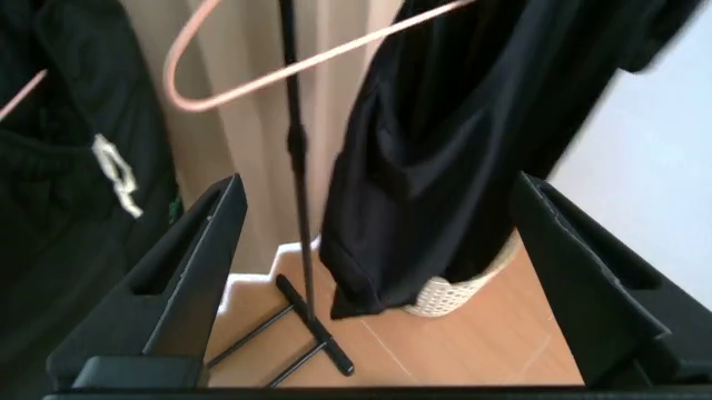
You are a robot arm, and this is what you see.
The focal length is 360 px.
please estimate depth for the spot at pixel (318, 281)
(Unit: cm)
135.0
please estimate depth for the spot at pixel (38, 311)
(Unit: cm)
34.3
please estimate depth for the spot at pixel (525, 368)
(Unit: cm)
118.8
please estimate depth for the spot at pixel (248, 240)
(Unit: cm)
114.7
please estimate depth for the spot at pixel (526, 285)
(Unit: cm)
139.6
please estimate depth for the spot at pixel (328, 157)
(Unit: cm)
112.5
